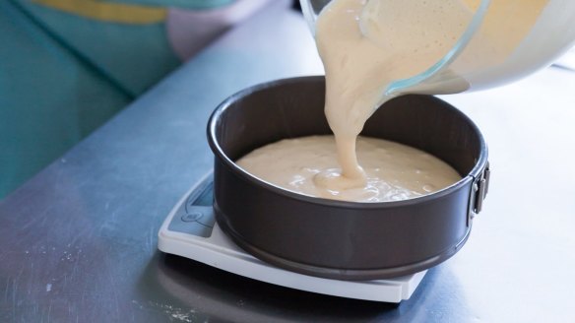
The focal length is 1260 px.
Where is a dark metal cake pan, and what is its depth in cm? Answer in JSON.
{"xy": [344, 221], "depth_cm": 87.4}
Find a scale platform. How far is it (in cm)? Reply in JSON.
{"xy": [228, 257], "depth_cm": 93.7}
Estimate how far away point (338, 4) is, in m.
0.972
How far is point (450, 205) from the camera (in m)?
0.897
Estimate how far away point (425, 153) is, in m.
1.057
